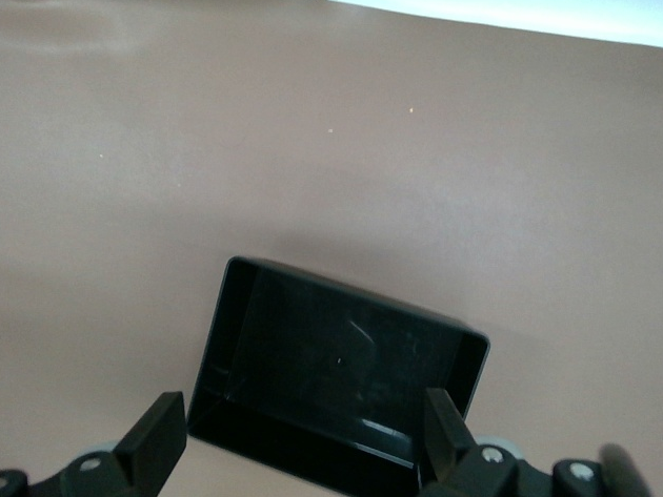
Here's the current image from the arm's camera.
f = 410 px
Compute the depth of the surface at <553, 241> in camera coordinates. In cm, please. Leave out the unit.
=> 52.6
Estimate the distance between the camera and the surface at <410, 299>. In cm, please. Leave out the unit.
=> 56.1
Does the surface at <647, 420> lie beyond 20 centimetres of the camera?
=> yes
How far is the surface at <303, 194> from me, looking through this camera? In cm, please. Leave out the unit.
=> 57.7
